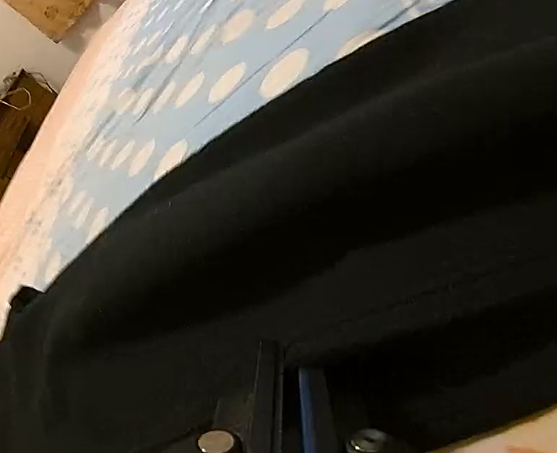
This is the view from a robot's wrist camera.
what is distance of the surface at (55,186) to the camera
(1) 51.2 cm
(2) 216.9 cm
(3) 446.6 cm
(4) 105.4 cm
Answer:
(1)
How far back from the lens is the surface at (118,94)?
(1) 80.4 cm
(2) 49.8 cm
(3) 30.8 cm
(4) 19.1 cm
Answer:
(2)
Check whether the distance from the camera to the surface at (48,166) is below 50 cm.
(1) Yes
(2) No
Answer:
(2)
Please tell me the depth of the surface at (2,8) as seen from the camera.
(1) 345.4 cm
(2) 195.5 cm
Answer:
(2)
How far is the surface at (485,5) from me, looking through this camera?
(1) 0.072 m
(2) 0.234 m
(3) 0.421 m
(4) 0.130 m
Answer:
(4)
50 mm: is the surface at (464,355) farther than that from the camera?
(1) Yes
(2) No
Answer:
(1)
